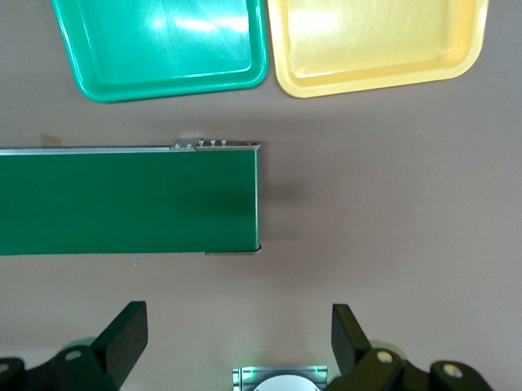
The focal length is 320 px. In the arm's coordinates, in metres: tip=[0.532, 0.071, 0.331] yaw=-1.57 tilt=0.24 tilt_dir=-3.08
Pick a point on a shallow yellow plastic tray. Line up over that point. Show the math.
Shallow yellow plastic tray: pixel (336, 46)
Spot straight below the gripper: (249, 172)
Gap right in the image: about 0.119 m
Gap up in the image: about 0.155 m
Image right, in the arm's axes = (cos(yaw), sin(yaw)) = (cos(-1.57), sin(-1.57)) = (0.001, -1.000)
Image up, in the arm's axes = (-sin(yaw), cos(yaw)) = (1.000, 0.001)
Move = gap right * image right + gap up * image up = 0.119 * (0.001, -1.000) + 0.155 * (1.000, 0.001) = (0.155, -0.119) m
New position = tip + move = (0.532, 0.071) + (0.155, -0.119) = (0.687, -0.048) m
Distance to move = sqrt(0.155^2 + (-0.119)^2) = 0.195 m
Already lined up (within 0.02 m)? 0.195 >= 0.02, so no
